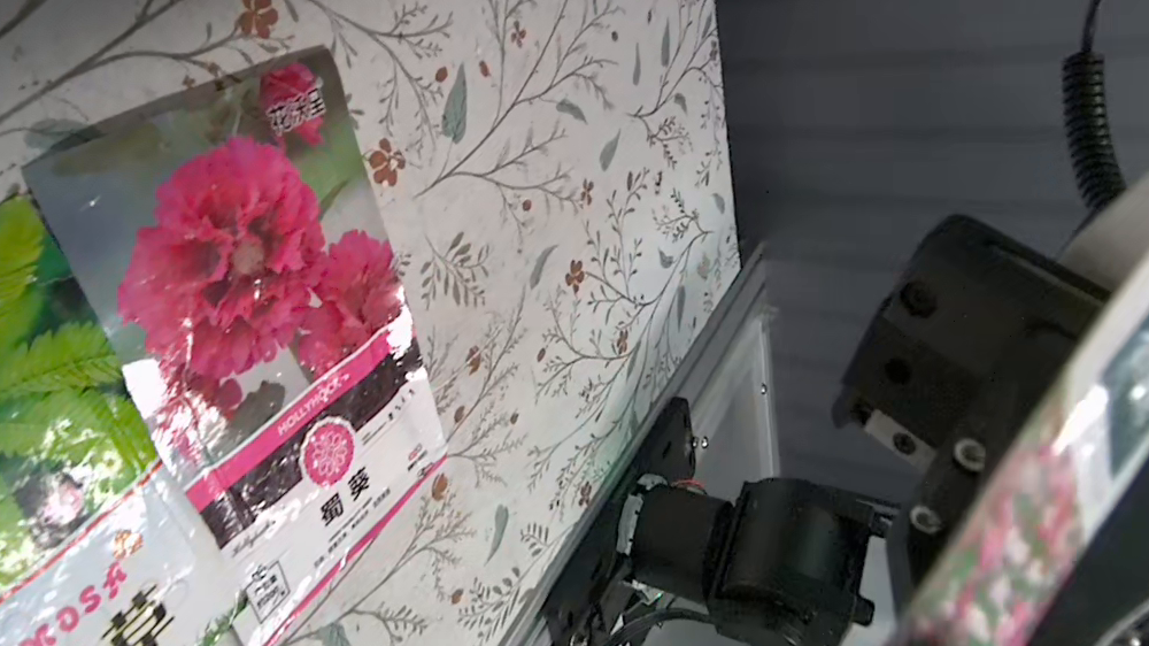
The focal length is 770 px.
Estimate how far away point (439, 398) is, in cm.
35.6
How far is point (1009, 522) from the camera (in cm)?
8.9
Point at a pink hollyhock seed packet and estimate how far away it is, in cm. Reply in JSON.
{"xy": [207, 207], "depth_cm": 24.3}
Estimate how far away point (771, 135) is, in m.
0.683
